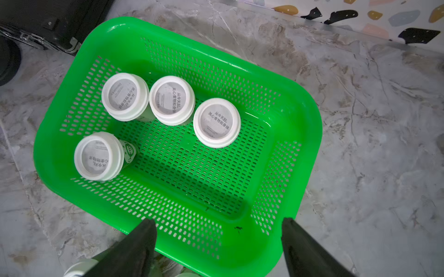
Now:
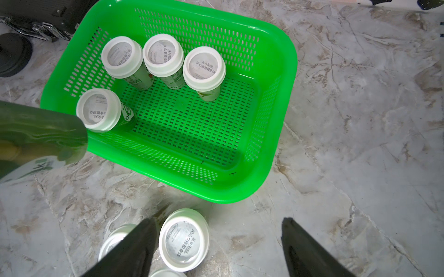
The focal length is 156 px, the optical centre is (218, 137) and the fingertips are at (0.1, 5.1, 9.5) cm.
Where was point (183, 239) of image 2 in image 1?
out of view
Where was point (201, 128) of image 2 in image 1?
[208, 172]
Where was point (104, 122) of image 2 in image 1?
[105, 173]
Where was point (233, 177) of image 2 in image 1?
[240, 240]
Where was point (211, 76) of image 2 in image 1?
[224, 132]
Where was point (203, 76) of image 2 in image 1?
[215, 131]
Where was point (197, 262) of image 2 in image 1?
out of view
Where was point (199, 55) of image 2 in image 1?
[212, 106]
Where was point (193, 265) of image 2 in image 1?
out of view
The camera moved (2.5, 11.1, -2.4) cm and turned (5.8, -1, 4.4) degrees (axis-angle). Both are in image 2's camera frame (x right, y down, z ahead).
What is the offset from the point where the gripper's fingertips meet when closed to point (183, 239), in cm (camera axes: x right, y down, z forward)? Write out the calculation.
In image 1: out of view, so can't triangulate
Depth ~ 22.0 cm
Right of the camera ~ -5.0 cm
Down from the camera ~ 13.4 cm
From the fingertips = (right, down, depth) - fingertips = (-5.0, 13.4, 22.0) - (0.1, 5.1, 9.5) = (-5.1, 8.3, 12.5) cm
Between the fingers? no
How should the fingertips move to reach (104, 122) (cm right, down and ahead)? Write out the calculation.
In image 1: (105, 173)
Lens distortion: small
Without the rotation = (105, 173) rotated by (-5.8, 1, -4.4) degrees = (109, 198)
Disparity in y = 198 - 122 = 76 px
Pixels from centre = 198 - 137 = 61 px
Depth = (focal length * move down - pixels from centre * move ahead) / disparity = (156 * 11.1 - 61 * (-2.4)) / 76 = (1731.6 - (-146.4)) / 76 = 1878 / 76 = 24.7 cm
Right of the camera = (x - centre x) * depth / focal length = (104 - 218) * 24.7 / 156 = -18.0 cm
Down from the camera = (y - centre y) * depth / focal length = (122 - 137) * 24.7 / 156 = -2.4 cm
From the fingertips = (right, down, depth) - fingertips = (-18.0, -2.4, 24.7) - (0.1, 5.1, 9.5) = (-18.1, -7.5, 15.2) cm
Between the fingers? no
